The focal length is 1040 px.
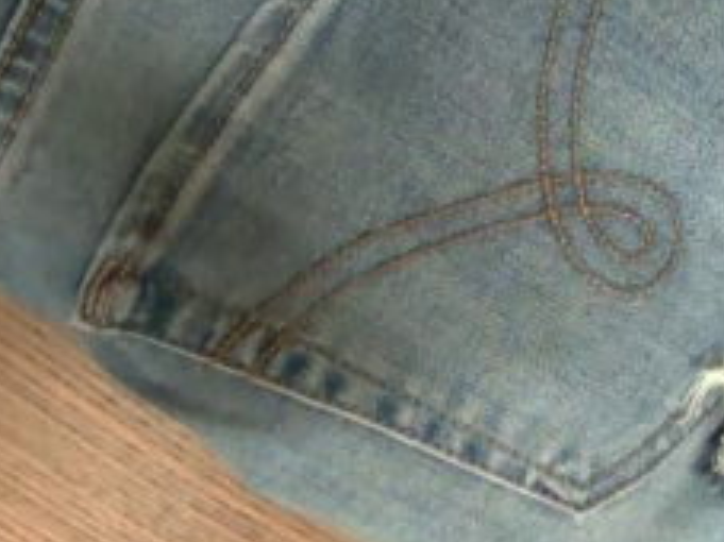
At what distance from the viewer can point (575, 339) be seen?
8.89 inches

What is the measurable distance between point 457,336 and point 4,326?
0.117m

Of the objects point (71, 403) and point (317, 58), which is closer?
point (317, 58)

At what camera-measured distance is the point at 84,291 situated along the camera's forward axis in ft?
0.692

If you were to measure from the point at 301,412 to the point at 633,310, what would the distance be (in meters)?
0.076

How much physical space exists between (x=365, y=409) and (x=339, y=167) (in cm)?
5.3

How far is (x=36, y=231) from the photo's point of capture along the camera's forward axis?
0.207 metres

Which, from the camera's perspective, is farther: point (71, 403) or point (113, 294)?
point (71, 403)

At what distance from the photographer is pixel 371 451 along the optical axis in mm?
230

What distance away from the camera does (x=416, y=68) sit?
8.29 inches

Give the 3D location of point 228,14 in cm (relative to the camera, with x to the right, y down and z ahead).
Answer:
(-2.6, -5.0, 20.5)

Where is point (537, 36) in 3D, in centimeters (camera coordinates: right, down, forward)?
(3.6, -4.7, 21.0)

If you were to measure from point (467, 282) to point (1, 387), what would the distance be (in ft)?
0.417

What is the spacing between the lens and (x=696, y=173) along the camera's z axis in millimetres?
222

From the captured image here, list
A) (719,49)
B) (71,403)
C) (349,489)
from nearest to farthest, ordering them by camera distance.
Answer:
(719,49) < (349,489) < (71,403)

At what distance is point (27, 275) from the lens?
0.683 feet

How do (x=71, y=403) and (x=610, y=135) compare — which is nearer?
(x=610, y=135)

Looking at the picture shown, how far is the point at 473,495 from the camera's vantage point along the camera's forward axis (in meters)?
0.231

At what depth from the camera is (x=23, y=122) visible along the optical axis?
20.1 cm

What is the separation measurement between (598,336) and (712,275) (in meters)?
0.029

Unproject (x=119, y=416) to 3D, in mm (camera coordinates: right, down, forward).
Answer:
(-62, 38, 269)

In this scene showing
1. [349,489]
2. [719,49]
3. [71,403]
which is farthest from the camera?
[71,403]

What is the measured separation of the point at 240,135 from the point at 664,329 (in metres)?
0.101
